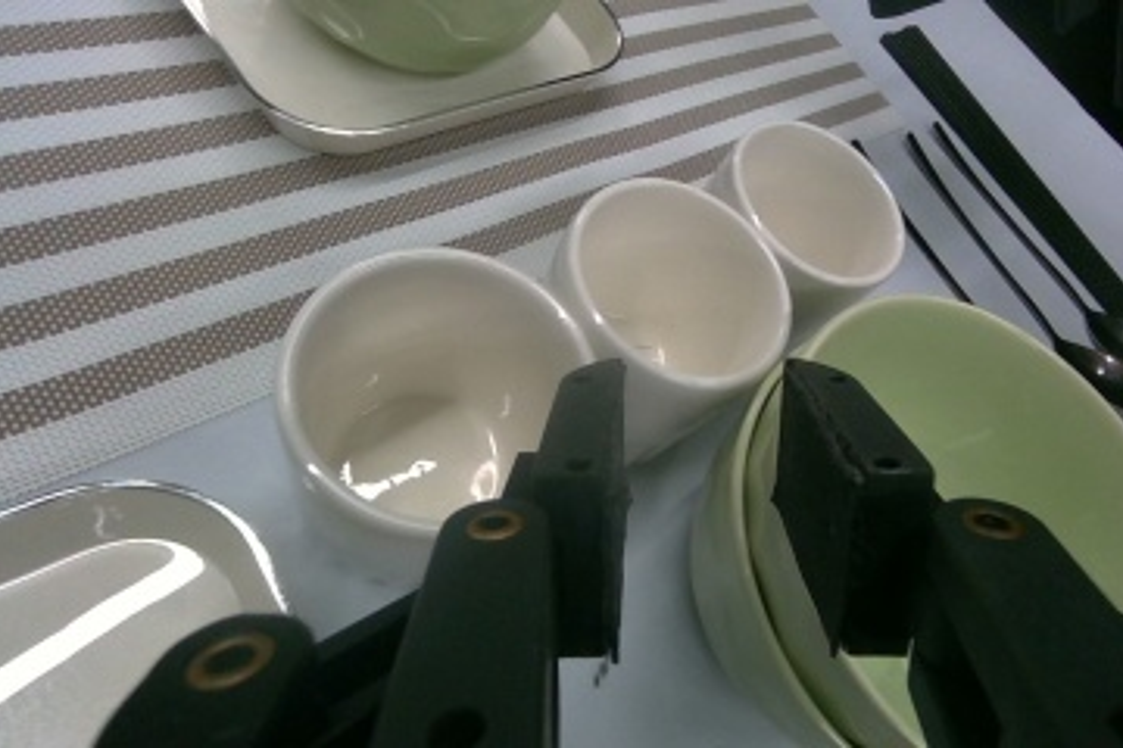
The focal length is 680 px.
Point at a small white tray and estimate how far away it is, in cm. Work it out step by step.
Pixel: (347, 104)
Opposite edges: (241, 77), (594, 77)
Size in the image = 594 − 241 = 353 px
Real size ≈ 12.3 cm
Depth = focal length × real size / size in the image = 680 × 12.3 / 353 = 23.7 cm
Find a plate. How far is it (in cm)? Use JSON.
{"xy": [116, 562], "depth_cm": 15.3}
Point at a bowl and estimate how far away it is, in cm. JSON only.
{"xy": [1027, 444], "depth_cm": 20.1}
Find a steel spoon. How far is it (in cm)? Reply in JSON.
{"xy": [1118, 335], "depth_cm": 35.1}
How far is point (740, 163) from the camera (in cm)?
21.7
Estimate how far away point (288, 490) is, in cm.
17.7
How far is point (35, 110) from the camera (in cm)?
19.3
